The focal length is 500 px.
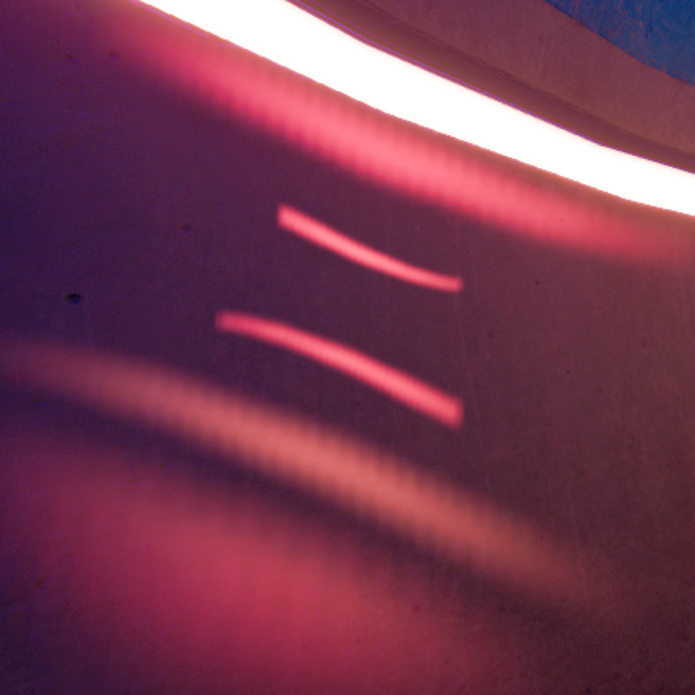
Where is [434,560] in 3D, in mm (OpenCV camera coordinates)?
(638, 1521, 3804)

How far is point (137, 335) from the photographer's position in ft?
9.19

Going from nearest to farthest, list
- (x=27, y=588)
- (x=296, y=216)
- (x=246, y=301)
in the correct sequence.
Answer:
(x=27, y=588)
(x=246, y=301)
(x=296, y=216)

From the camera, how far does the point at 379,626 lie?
3.45 metres

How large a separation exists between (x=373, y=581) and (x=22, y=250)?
113 inches

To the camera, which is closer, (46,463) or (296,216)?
(46,463)

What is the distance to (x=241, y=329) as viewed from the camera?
3182 millimetres

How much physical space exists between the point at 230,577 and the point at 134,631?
51 centimetres

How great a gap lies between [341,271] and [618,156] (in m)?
5.35

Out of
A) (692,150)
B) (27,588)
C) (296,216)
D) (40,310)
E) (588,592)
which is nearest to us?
(27,588)

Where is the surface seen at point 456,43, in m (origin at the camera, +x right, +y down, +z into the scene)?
(1.05, -2.94, 4.56)

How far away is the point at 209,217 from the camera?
3171 millimetres

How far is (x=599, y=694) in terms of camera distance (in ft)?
14.5

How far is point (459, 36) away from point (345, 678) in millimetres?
5258

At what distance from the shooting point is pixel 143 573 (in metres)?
2.66

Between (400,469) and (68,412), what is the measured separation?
222 centimetres

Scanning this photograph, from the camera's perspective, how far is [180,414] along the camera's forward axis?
2.88m

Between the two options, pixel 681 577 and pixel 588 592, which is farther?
pixel 681 577

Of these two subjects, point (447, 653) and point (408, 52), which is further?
point (408, 52)

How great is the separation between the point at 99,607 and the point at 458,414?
2736mm

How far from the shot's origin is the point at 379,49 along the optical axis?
15.4ft

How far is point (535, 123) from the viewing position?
19.5ft

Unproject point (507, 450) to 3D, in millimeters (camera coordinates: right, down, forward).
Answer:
(1372, 859, 4388)
